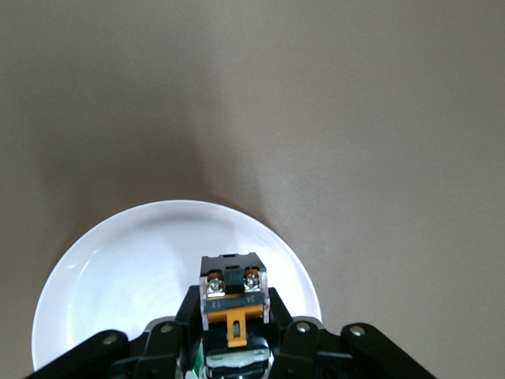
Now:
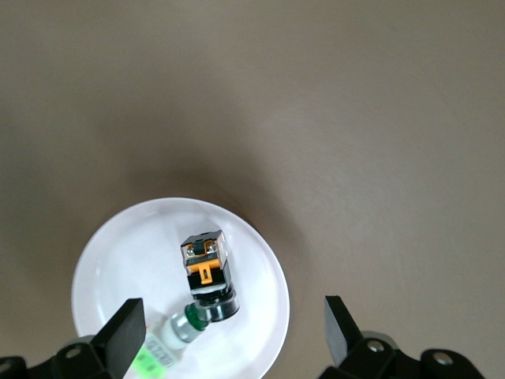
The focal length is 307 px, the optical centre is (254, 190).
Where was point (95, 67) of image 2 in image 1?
[178, 12]
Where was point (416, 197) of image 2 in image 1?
[473, 290]
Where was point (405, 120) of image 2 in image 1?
[490, 206]
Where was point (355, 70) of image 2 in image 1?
[461, 136]
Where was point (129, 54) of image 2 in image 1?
[225, 15]
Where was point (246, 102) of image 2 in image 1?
[340, 125]
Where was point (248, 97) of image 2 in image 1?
[343, 120]
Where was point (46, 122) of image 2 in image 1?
[85, 52]
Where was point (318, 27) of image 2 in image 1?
[441, 76]
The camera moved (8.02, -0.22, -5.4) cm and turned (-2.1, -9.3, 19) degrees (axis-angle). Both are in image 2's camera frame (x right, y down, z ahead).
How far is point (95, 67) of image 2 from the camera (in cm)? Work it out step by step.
Same point in image 1: (178, 12)
Lens distortion: small
Without the rotation = (178, 12) rotated by (2.1, 9.3, -19) degrees = (174, 31)
Parallax in x = 174 - 95 = 79 px
Pixels from centre = 174 - 254 = -80 px
Depth = (focal length * move right - pixels from centre * move ahead) / parallax = (307 * 8.02 - (-80) * (-5.4)) / 79 = (2462.14 - 432) / 79 = 2030.14 / 79 = 25.7 cm
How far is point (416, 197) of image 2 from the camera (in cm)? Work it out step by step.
Same point in image 1: (473, 290)
Lens distortion: small
Without the rotation = (473, 290) rotated by (2.1, 9.3, -19) degrees = (579, 196)
Parallax in x = 579 - 416 = 163 px
Pixels from centre = 579 - 254 = 325 px
Depth = (focal length * move right - pixels from centre * move ahead) / parallax = (307 * 8.02 - 325 * (-5.4)) / 163 = (2462.14 - (-1755)) / 163 = 4217.14 / 163 = 25.9 cm
